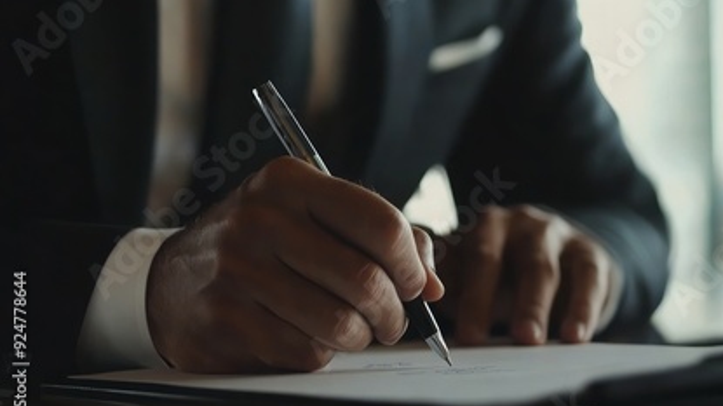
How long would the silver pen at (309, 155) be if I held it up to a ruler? 14.7 centimeters.
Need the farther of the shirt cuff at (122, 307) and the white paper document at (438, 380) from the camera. The shirt cuff is farther.
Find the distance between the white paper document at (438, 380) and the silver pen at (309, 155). Looks like 12.9 centimeters.
